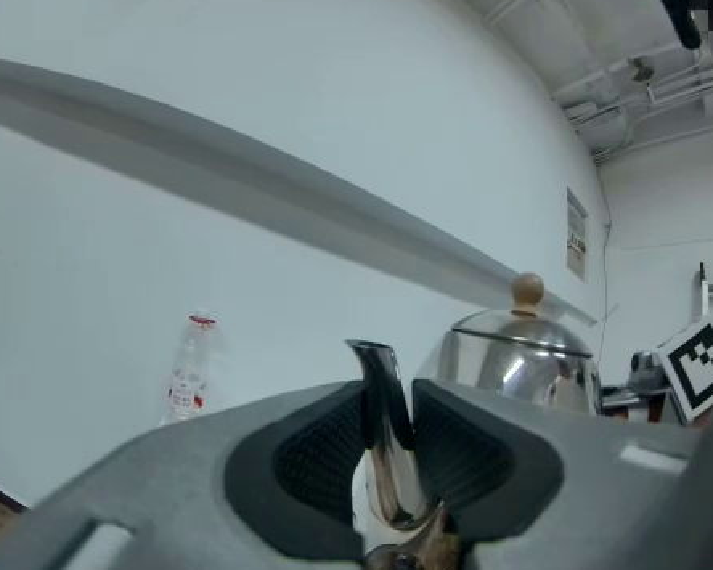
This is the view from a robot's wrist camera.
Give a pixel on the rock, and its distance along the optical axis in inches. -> I can't spot any rock.
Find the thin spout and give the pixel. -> 381,415
